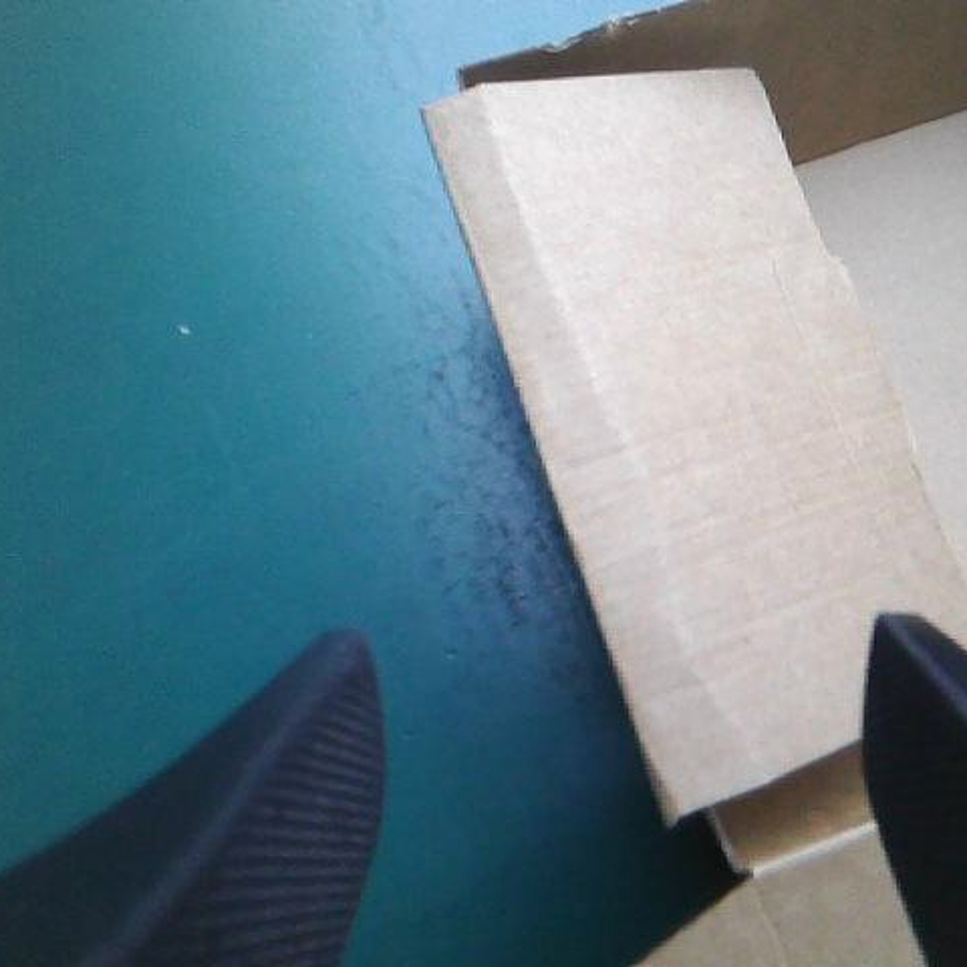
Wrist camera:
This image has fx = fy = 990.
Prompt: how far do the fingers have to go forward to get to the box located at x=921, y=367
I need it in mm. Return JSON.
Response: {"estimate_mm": 217}

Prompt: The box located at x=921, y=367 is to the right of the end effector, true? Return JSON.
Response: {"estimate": true}

